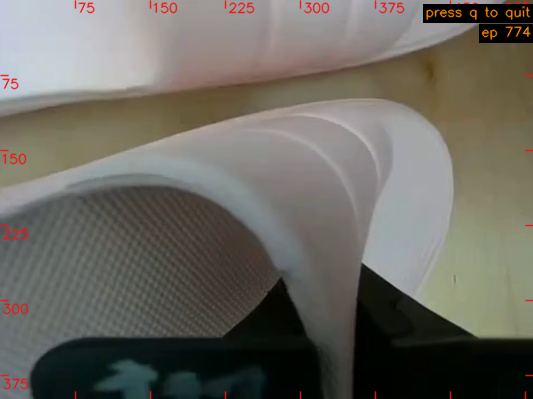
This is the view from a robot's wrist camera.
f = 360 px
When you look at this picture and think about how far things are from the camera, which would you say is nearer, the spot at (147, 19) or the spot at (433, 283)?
The spot at (147, 19).
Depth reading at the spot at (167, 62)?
0.129m.
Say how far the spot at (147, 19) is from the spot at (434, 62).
0.115m.
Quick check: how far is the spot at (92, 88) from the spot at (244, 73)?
0.053m.
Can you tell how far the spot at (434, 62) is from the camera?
0.150m.
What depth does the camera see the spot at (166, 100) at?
0.140m.
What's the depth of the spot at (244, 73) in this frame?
0.139m.
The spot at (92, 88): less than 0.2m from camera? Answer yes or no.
Yes.
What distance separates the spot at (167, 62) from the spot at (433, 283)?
0.148m.
